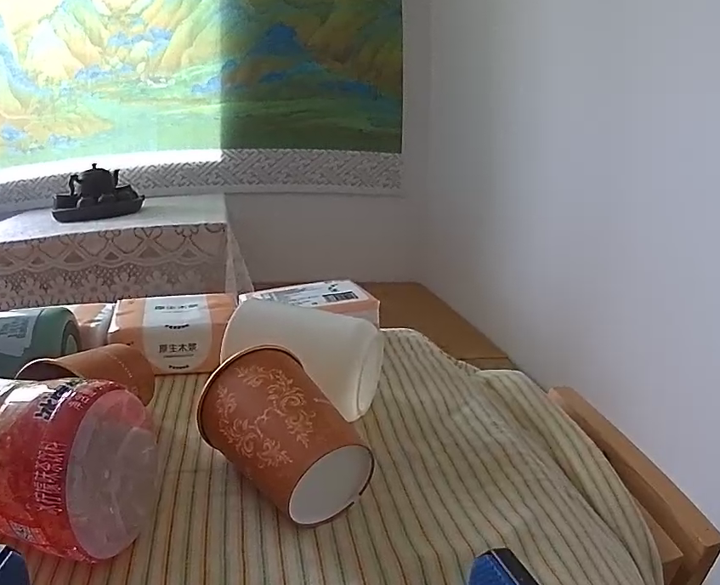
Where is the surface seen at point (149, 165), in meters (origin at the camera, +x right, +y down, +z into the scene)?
(-0.673, -0.446, 1.614)

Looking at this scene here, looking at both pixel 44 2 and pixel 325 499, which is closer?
pixel 325 499

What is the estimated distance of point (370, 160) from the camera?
180.9 cm

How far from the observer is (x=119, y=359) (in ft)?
0.987

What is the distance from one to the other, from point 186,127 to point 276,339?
4.917 feet

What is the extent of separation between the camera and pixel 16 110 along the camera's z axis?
1434 mm

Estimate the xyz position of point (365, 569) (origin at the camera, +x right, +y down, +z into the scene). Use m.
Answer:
(0.007, 0.128, 0.221)

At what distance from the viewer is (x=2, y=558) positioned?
7.3cm

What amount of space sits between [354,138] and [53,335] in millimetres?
1584

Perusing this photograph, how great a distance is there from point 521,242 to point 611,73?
1.678ft

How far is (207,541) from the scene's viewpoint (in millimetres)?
228

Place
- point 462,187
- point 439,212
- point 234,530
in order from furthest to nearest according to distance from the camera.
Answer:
point 439,212
point 462,187
point 234,530

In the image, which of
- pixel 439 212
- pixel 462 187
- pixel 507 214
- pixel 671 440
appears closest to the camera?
pixel 671 440

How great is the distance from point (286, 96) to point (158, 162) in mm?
479

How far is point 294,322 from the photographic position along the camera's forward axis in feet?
1.137

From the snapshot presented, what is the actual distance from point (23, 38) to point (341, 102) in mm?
1113

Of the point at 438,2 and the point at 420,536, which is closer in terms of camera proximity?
the point at 420,536

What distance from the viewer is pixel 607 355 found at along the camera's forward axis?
3.174 ft

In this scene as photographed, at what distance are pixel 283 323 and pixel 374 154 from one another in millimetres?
1550

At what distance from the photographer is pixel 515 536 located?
0.240 meters

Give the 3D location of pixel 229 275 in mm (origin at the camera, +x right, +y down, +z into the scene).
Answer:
(-272, -38, 1078)

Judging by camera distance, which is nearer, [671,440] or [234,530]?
[234,530]

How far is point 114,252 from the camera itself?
1013 mm
